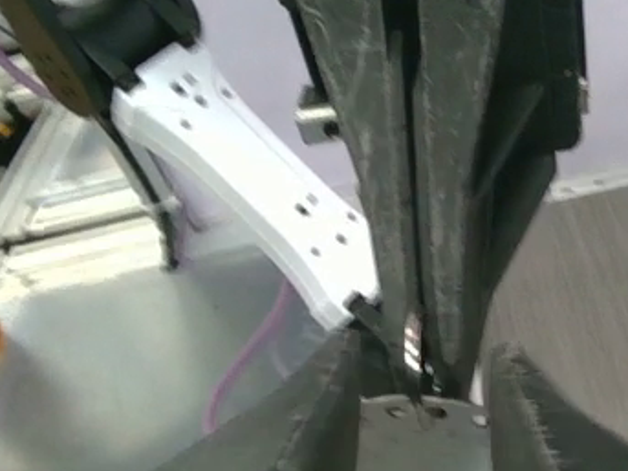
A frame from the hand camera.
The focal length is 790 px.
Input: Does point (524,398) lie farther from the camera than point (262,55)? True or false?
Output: False
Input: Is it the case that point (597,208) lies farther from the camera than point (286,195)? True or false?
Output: True
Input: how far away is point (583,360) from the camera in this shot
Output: 0.579 metres
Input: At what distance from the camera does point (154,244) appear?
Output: 0.878 metres
